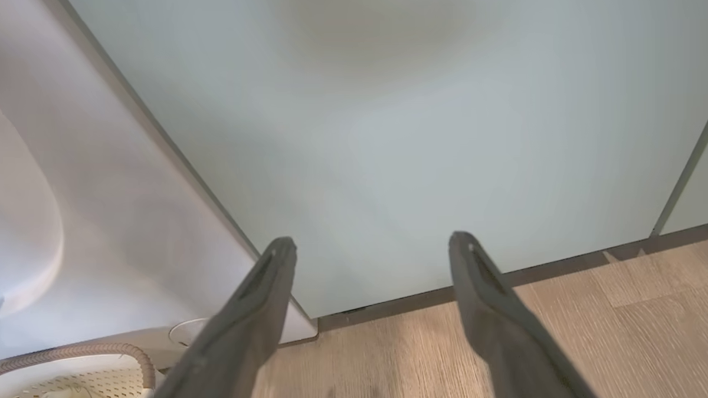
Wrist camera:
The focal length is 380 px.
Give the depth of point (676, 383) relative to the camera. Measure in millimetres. Somewhere near 378 mm.
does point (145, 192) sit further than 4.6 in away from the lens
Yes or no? Yes.
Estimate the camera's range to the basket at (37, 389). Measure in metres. 0.466 m or so.
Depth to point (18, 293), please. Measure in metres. Maybe 0.379 m.
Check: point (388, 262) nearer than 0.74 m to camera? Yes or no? Yes.
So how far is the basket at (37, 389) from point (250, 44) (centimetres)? Close to 53.0 cm.
